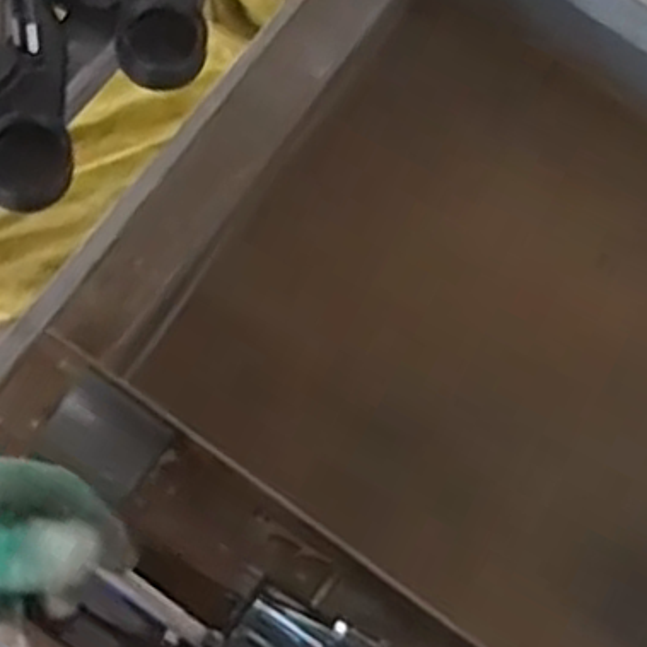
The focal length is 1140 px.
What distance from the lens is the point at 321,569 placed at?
637 mm

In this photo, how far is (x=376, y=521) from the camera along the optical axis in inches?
33.48

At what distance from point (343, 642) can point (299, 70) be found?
358mm

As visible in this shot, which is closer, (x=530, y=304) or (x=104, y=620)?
(x=104, y=620)

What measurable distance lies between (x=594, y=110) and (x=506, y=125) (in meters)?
0.068

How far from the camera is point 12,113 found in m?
0.639

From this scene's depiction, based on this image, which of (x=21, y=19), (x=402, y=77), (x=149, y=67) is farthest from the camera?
(x=402, y=77)

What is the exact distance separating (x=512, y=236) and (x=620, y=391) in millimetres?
137

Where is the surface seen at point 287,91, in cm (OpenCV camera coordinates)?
(-2.3, -15.0, 72.5)

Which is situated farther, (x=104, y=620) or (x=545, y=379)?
(x=545, y=379)

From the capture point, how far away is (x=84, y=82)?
692mm

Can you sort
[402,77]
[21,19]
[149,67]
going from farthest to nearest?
[402,77] → [149,67] → [21,19]

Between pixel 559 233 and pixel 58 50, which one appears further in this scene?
pixel 559 233

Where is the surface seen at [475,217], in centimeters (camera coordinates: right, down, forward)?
(11.6, -8.3, 88.9)

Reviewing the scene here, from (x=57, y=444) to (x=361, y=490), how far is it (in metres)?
0.293

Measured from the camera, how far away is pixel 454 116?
886 mm

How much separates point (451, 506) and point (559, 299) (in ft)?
0.573

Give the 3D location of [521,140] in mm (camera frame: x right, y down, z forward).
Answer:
(153, -142, 892)

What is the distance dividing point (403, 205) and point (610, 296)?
0.547ft

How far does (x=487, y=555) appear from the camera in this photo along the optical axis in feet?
2.784

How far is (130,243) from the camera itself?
0.662 metres

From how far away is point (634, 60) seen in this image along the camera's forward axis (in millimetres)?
883

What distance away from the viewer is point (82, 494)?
0.521 m
